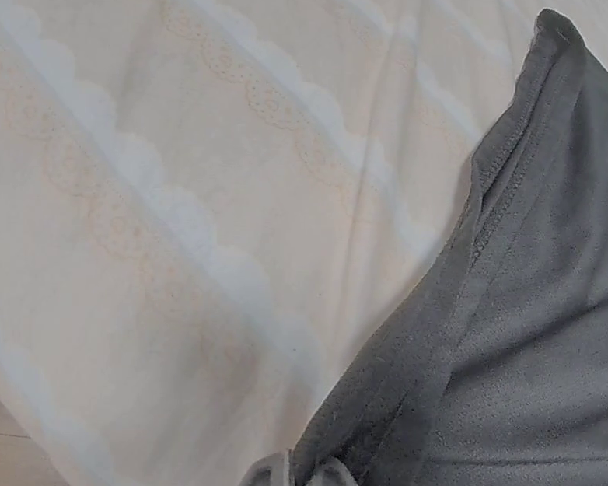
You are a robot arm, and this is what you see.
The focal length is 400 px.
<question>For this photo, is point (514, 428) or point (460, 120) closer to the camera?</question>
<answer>point (514, 428)</answer>
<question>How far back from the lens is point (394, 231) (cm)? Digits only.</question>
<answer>15.8</answer>
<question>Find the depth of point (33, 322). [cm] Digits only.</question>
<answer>11.0</answer>
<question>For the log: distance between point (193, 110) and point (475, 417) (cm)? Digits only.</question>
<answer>15.4</answer>
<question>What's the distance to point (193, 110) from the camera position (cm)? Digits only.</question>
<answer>14.7</answer>
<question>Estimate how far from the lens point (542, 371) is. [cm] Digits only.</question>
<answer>14.5</answer>
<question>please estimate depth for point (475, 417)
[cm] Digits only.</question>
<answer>13.1</answer>
